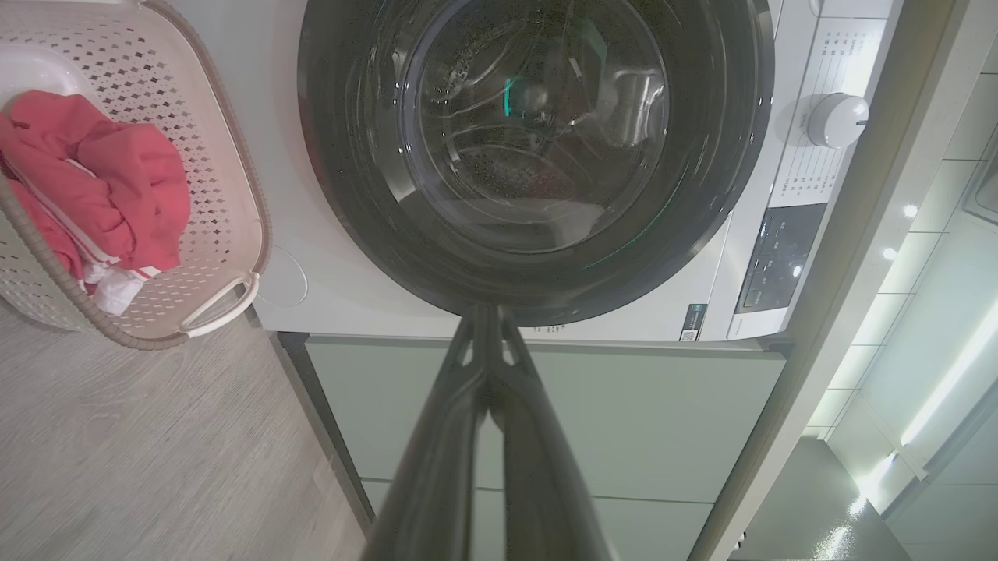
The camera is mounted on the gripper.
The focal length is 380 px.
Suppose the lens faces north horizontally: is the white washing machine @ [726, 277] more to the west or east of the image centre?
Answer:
east
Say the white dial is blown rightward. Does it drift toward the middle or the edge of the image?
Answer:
the edge
